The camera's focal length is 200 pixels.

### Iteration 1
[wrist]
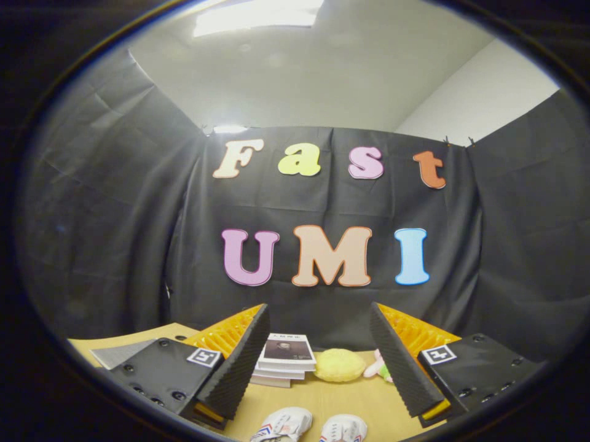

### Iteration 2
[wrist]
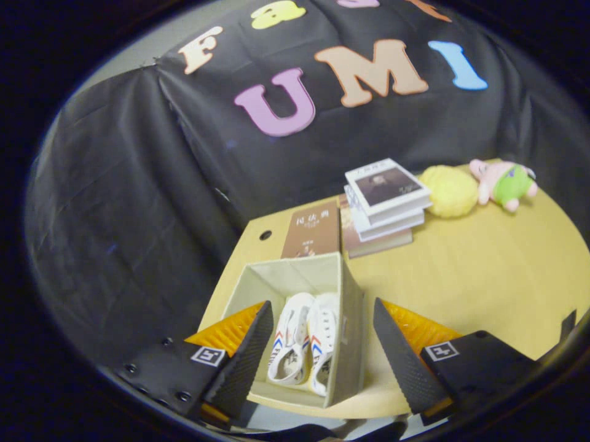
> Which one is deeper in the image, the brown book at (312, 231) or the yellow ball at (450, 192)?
the brown book
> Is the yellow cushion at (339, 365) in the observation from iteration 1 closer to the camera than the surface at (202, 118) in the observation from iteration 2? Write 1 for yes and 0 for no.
1
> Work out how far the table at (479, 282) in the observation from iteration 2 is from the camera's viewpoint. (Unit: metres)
0.254 m
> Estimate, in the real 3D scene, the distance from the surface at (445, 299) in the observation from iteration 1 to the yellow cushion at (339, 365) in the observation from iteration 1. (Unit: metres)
0.696 m
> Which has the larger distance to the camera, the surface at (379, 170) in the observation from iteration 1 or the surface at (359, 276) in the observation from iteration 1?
the surface at (379, 170) in the observation from iteration 1
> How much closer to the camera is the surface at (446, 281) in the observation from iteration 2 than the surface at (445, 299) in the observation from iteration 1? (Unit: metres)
0.420 m
